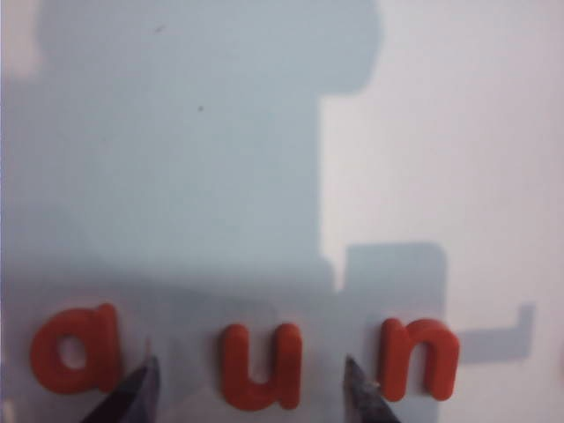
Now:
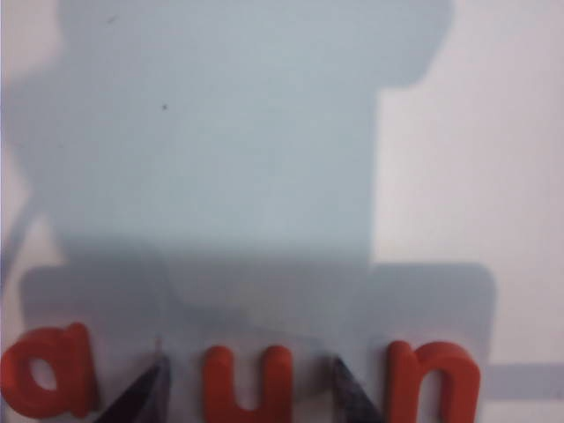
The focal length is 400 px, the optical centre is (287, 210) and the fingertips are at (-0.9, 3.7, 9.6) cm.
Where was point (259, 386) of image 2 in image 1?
[272, 361]
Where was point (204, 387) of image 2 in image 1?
[223, 362]
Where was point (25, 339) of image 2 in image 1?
[57, 319]
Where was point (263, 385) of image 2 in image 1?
[275, 361]
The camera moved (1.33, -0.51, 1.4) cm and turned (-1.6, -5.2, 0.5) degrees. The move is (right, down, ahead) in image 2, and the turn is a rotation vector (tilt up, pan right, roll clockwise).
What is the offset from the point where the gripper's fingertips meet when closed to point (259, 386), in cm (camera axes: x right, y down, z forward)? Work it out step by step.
Same point in image 1: (272, 361)
Lens distortion: small
With the camera's turn undone = (272, 361) rotated by (1.6, 5.2, -0.5) degrees = (310, 348)
Parallax in x = 310 - 259 = 51 px
Pixels from centre = 310 - 287 = 23 px
Depth = (focal length * move right - pixels from centre * move ahead) / parallax = (400 * 1.33 - 23 * 1.4) / 51 = (532 - 32.2) / 51 = 499.8 / 51 = 9.8 cm
Right of the camera = (x - centre x) * depth / focal length = (259 - 287) * 9.8 / 400 = -0.7 cm
Down from the camera = (y - centre y) * depth / focal length = (386 - 210) * 9.8 / 400 = 4.3 cm
From the fingertips = (right, down, depth) - fingertips = (-0.7, 4.3, 9.8) - (-0.9, 3.7, 9.6) = (0.2, 0.6, 0.2) cm
If I closed now, would that point be between the fingertips? yes
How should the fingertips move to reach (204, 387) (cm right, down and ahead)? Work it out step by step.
Same point in image 1: (223, 362)
Lens distortion: small
With the camera's turn undone = (223, 362) rotated by (1.6, 5.2, -0.5) degrees = (262, 348)
Parallax in x = 262 - 204 = 58 px
Pixels from centre = 262 - 287 = -25 px
Depth = (focal length * move right - pixels from centre * move ahead) / parallax = (400 * 1.33 - (-25) * 1.4) / 58 = (532 - (-35)) / 58 = 567 / 58 = 9.8 cm
Right of the camera = (x - centre x) * depth / focal length = (204 - 287) * 9.8 / 400 = -2.0 cm
Down from the camera = (y - centre y) * depth / focal length = (387 - 210) * 9.8 / 400 = 4.3 cm
From the fingertips = (right, down, depth) - fingertips = (-2.0, 4.3, 9.8) - (-0.9, 3.7, 9.6) = (-1.1, 0.6, 0.2) cm
If I closed now, would that point be between the fingertips? yes
